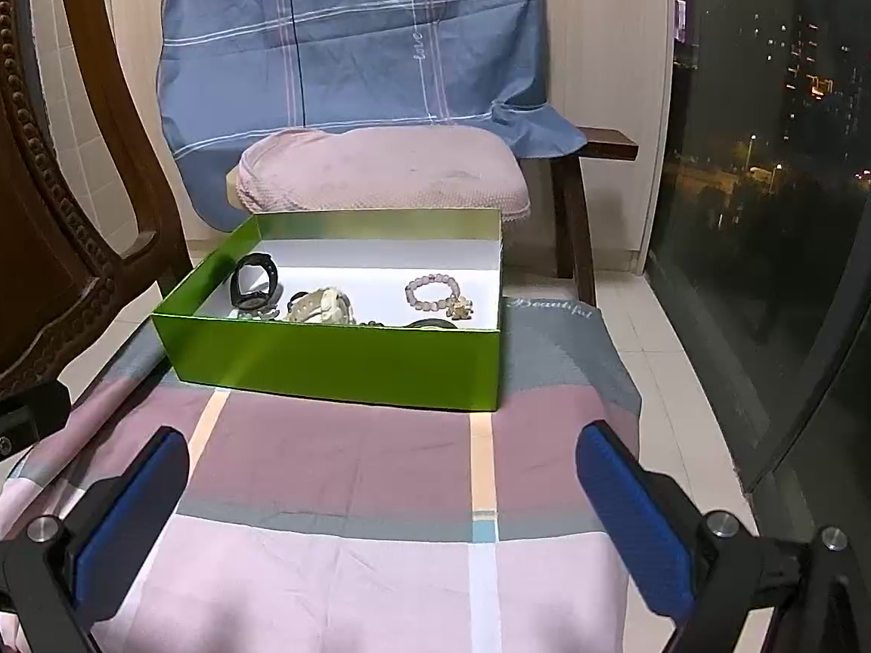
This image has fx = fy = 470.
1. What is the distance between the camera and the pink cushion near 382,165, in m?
0.584 metres from the camera.
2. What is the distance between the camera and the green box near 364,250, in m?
0.498 metres from the camera.
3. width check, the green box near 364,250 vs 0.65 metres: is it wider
no
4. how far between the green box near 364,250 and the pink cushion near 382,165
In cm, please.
I'd say 14.9 centimetres.
